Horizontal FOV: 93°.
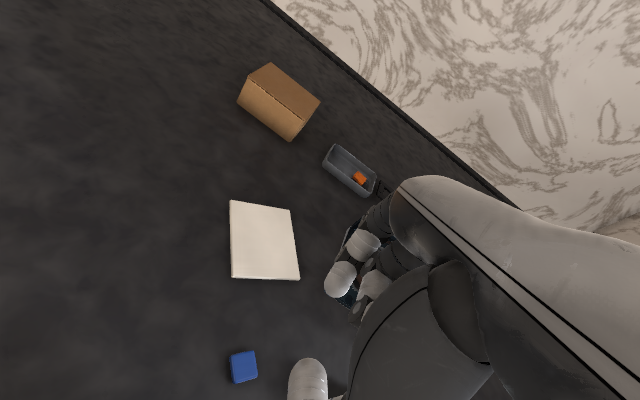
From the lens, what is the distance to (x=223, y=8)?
0.78m

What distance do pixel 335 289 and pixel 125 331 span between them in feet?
0.72

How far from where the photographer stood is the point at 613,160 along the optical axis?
3.528ft

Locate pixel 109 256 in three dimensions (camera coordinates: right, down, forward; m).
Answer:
(-0.224, 0.060, 0.324)

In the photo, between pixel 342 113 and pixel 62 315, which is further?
pixel 342 113

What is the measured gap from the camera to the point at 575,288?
0.225 ft

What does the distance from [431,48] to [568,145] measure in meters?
0.60

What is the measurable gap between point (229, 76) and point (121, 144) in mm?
296

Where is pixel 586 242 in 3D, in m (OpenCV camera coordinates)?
(0.065, 0.010, 0.074)

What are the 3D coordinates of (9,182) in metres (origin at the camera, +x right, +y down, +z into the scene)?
(-0.320, -0.018, 0.313)

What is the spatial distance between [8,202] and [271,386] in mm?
330

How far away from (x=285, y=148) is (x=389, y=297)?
1.684ft

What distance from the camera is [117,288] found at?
0.31 meters

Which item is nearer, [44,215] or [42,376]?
[42,376]

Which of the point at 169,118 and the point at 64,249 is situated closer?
the point at 64,249

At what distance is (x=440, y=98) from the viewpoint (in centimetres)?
112.2

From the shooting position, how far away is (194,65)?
1.924 feet

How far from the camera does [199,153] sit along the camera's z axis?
1.542 ft

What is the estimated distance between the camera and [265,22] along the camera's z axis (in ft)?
2.87

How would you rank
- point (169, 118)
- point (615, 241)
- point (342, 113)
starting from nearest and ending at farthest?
point (615, 241) → point (169, 118) → point (342, 113)

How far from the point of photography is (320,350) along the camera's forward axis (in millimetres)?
393

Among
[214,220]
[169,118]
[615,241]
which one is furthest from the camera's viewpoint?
[169,118]

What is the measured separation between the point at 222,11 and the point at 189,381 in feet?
2.68
